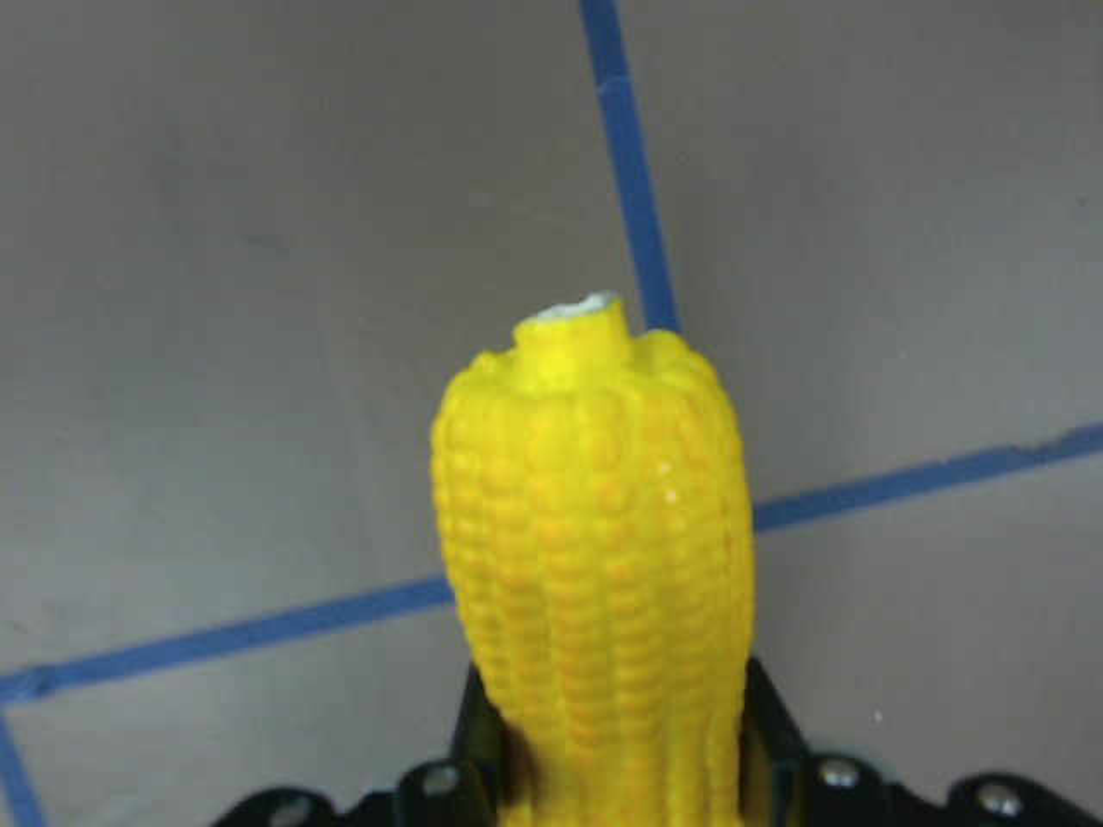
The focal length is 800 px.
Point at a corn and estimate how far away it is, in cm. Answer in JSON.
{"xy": [592, 490], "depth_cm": 11.5}
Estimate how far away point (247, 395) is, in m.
0.236
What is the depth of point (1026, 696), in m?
0.278
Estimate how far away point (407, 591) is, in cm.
25.3
